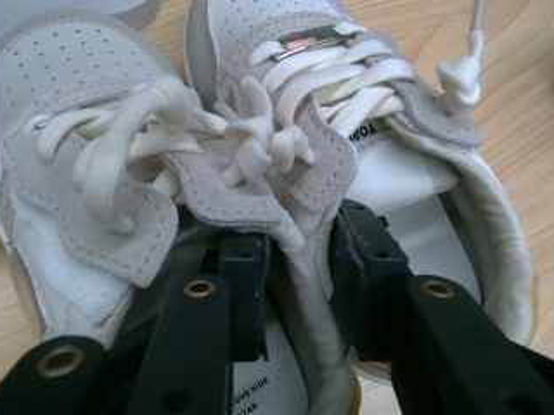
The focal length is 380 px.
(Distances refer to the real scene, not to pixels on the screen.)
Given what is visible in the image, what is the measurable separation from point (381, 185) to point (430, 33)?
141 millimetres

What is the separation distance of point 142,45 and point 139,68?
11 millimetres

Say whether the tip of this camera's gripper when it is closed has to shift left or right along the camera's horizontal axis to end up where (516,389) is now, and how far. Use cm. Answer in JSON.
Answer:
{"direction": "right", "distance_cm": 2.7}

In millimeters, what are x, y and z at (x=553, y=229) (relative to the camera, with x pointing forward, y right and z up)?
(179, 128, -10)

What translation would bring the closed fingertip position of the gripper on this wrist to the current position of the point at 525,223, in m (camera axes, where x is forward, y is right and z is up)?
(0.063, 0.109, 0.000)

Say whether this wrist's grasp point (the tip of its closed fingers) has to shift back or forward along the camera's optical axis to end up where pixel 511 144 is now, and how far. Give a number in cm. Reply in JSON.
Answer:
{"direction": "forward", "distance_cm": 7.4}

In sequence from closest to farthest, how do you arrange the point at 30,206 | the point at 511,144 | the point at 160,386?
the point at 160,386
the point at 30,206
the point at 511,144

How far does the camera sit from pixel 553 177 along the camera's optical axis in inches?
7.39

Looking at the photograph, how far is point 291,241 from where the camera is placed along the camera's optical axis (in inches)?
3.31

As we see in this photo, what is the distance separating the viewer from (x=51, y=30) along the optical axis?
9.5 centimetres

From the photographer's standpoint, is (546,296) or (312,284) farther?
(546,296)

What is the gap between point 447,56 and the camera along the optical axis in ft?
0.643

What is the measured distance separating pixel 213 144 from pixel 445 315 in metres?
0.059

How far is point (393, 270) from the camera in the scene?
0.074 m

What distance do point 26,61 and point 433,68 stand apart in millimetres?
177

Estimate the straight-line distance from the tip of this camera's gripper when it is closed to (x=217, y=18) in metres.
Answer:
0.070

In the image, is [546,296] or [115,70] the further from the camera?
[546,296]

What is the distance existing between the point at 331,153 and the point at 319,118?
0.40 inches

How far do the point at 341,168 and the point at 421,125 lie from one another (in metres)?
0.025

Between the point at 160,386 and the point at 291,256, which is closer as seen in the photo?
the point at 160,386

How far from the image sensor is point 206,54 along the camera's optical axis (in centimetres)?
11.6

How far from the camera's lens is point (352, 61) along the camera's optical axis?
101 mm

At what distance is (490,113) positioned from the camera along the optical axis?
0.626 feet

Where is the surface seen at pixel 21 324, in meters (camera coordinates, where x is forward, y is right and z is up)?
(0.121, -0.086, -0.039)

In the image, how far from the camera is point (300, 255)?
0.280 feet

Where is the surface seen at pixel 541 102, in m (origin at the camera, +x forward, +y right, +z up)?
(0.200, 0.137, 0.054)

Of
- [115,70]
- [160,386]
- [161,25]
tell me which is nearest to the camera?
[160,386]
